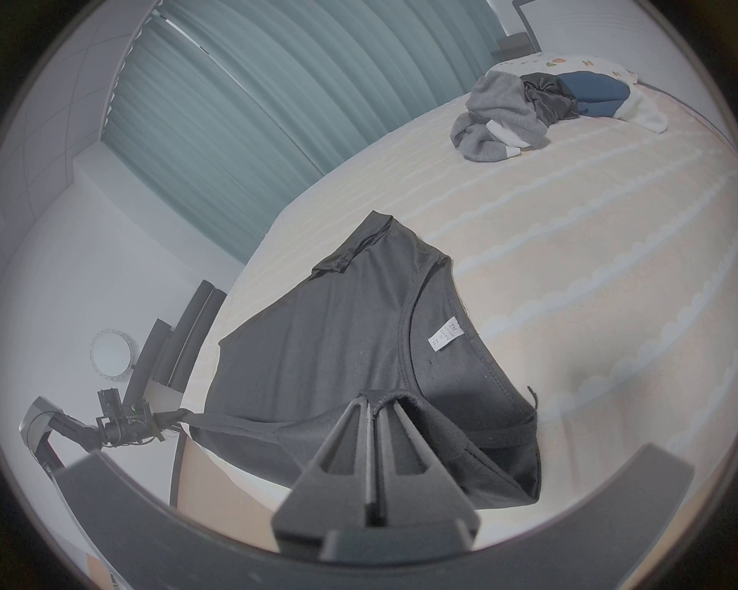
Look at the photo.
Query: In this image, which is closer: the spot at (440, 299) or the spot at (379, 195)?
[A] the spot at (440, 299)
[B] the spot at (379, 195)
Result: A
Query: In this image, is the spot at (499, 157) over 20 centimetres away from the camera?
[A] Yes
[B] No
Result: A
Query: Nearer to camera: the spot at (525, 221), or the spot at (494, 424)?
[A] the spot at (525, 221)
[B] the spot at (494, 424)
Result: B
Query: How much distance separates the camera from the spot at (205, 371)?
[A] 52.9 centimetres
[B] 30.9 centimetres
[C] 18.1 centimetres
[D] 90.7 centimetres
Result: A
